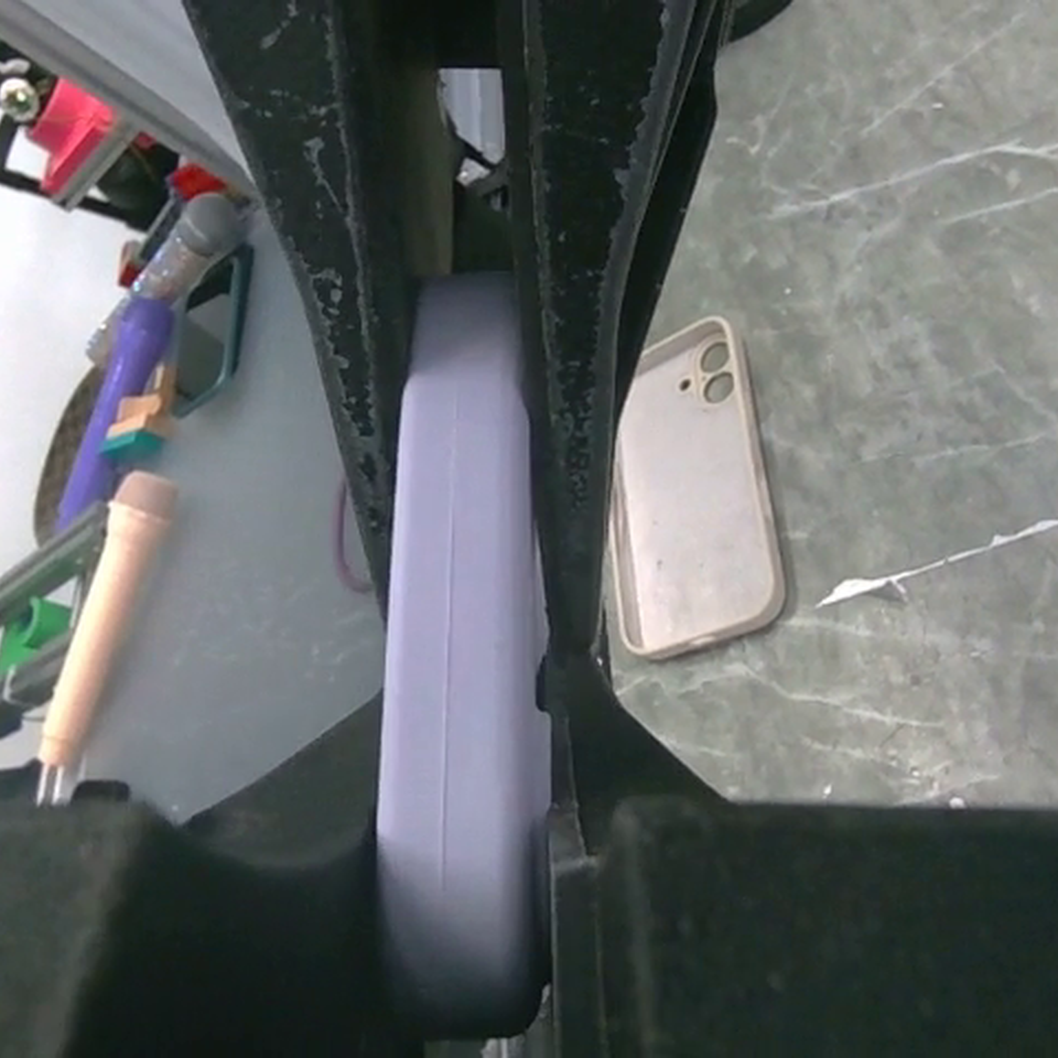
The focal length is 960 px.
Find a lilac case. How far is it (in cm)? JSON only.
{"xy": [466, 759], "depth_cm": 7.5}
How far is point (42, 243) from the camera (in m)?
2.531
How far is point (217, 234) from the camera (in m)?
0.855
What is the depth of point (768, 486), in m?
0.402
